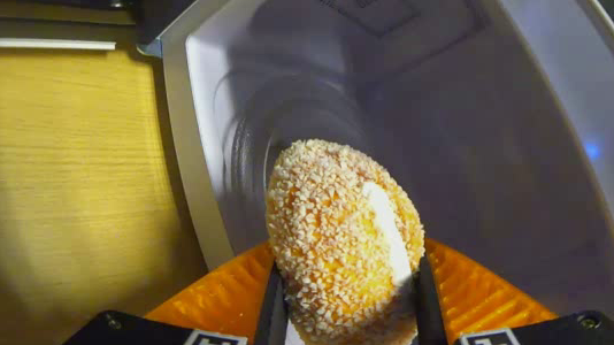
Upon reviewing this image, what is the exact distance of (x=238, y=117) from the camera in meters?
0.225

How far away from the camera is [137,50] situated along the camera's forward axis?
8.87 inches

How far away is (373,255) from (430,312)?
28 mm

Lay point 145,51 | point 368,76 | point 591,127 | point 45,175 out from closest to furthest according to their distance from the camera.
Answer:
point 591,127 → point 45,175 → point 145,51 → point 368,76

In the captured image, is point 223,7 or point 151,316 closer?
point 151,316

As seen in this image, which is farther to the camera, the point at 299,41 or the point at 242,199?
the point at 299,41

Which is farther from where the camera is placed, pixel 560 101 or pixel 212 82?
pixel 212 82

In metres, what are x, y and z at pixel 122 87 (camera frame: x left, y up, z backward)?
(0.121, 0.055, -0.212)

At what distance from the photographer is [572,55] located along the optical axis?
0.291 ft

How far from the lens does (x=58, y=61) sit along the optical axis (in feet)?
0.580

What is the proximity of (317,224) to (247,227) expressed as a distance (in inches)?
3.73

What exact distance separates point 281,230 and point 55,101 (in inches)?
6.23

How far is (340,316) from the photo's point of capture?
0.109 metres

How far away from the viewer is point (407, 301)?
0.113 m

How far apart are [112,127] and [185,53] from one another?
6.9 cm

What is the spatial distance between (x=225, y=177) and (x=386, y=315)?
5.00 inches

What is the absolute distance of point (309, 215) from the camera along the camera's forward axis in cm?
11.8

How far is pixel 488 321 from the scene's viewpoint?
8.3 centimetres

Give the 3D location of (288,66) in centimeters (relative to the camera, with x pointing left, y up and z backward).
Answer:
(1.6, 9.2, -27.1)

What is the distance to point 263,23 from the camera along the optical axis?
0.735 ft

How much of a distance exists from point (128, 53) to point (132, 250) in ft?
0.474

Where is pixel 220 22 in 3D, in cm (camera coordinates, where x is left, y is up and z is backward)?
(5.6, 10.1, -20.3)

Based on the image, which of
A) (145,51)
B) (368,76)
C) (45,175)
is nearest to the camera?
(45,175)
